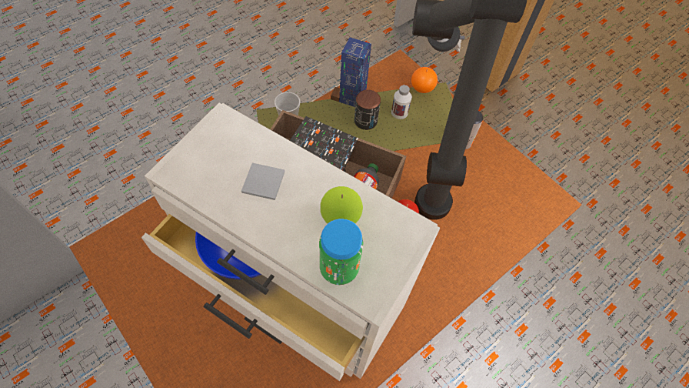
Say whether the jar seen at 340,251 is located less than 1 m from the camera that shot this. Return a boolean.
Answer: True
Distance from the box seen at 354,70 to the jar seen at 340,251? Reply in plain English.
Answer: The 3D distance between the jar seen at 340,251 and the box seen at 354,70 comes to 0.87 m.
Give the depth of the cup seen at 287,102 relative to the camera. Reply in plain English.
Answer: The range from the camera to the cup seen at 287,102 is 1.56 m.
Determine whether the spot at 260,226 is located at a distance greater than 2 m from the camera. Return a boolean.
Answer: False
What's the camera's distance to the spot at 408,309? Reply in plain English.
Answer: The spot at 408,309 sits 1.29 m from the camera.
